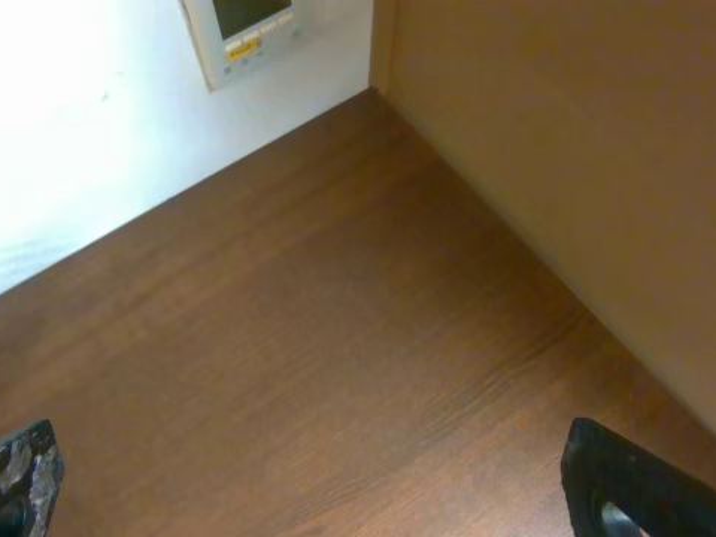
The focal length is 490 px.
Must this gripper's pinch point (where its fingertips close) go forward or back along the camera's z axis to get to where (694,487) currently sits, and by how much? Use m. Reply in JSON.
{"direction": "back", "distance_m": 0.023}

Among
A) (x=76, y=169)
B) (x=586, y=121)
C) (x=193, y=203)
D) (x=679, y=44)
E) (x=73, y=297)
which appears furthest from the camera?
(x=193, y=203)

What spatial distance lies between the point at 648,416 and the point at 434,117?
0.41 metres

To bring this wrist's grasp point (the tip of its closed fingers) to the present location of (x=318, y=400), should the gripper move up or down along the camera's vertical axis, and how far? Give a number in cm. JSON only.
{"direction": "down", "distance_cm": 10.6}

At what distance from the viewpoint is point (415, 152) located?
0.66 meters

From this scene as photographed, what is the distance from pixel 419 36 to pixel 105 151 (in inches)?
14.75

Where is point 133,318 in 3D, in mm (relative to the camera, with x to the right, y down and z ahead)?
(-260, 58, 539)

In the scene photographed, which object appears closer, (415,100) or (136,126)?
(136,126)

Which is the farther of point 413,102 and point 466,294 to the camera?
point 413,102

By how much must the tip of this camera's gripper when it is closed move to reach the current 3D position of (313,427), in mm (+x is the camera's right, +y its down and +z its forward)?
(-38, 131, 408)

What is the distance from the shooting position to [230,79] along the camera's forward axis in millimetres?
511

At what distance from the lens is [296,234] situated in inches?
23.39

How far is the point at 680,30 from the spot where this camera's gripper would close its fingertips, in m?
0.39

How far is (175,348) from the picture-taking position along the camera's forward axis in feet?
1.73

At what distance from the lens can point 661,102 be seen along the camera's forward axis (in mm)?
381

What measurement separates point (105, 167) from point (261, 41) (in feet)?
0.71

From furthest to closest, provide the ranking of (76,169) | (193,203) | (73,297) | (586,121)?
(193,203) > (73,297) > (76,169) > (586,121)

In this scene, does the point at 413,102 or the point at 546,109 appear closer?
the point at 546,109

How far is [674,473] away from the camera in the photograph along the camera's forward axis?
0.245 feet

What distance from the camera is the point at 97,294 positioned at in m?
0.55

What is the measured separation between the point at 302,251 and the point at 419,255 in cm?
14.2

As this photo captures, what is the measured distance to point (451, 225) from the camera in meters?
0.61

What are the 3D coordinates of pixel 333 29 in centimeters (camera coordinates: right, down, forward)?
(-2.9, -27.7, 55.6)

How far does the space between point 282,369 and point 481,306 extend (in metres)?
0.24

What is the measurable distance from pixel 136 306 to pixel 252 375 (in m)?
0.16

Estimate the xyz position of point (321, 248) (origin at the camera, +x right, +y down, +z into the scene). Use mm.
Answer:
(-45, -24, 588)

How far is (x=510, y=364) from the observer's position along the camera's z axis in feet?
1.78
